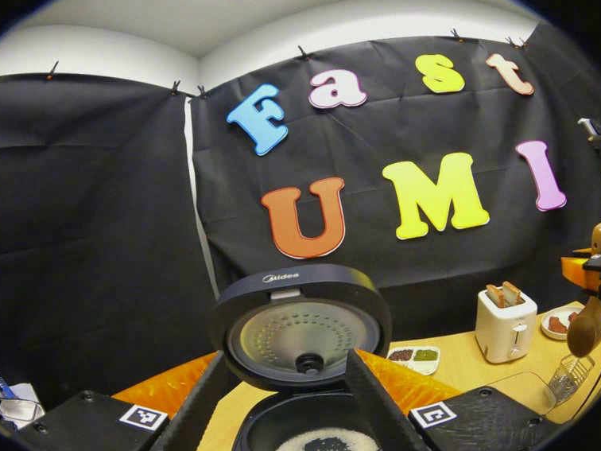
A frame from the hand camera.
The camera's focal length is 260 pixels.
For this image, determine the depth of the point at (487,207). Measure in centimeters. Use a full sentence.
The point at (487,207) lies at roughly 63.5 cm from the camera.
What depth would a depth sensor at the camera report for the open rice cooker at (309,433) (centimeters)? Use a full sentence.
Measured from the camera, the open rice cooker at (309,433) is 25.9 cm away.
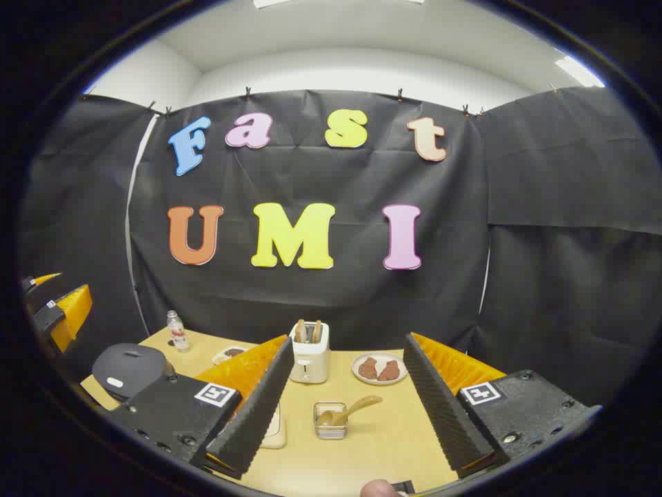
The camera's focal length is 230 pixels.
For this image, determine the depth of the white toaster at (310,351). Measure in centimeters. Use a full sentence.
The white toaster at (310,351) lies at roughly 58.0 cm from the camera.
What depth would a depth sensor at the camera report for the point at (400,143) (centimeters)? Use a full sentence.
Measured from the camera, the point at (400,143) is 95.9 cm away.
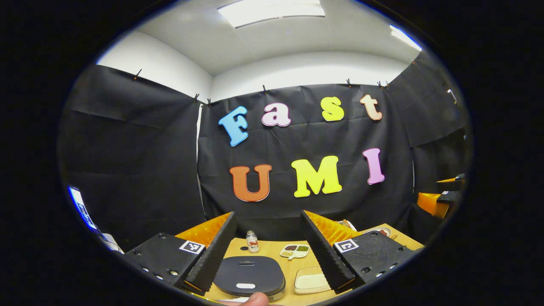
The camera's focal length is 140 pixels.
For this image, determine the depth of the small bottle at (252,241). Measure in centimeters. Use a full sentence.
The small bottle at (252,241) lies at roughly 53.0 cm from the camera.
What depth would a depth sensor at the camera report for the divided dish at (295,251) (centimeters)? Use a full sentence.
Measured from the camera, the divided dish at (295,251) is 52.5 cm away.
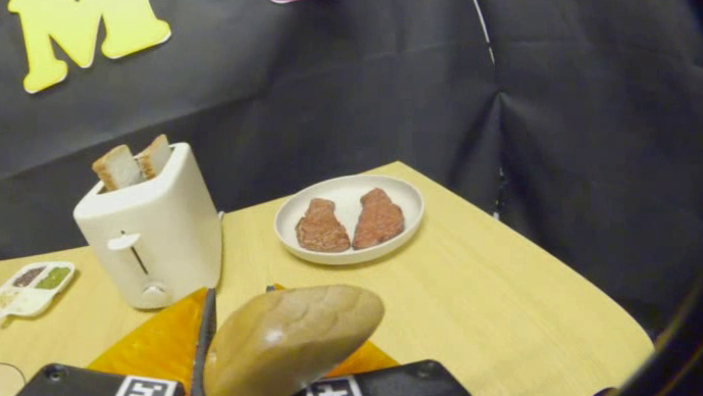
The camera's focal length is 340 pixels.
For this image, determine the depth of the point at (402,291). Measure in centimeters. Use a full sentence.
The point at (402,291) lies at roughly 33.0 cm from the camera.
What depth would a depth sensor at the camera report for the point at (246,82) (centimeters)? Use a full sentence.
Measured from the camera, the point at (246,82) is 57.8 cm away.
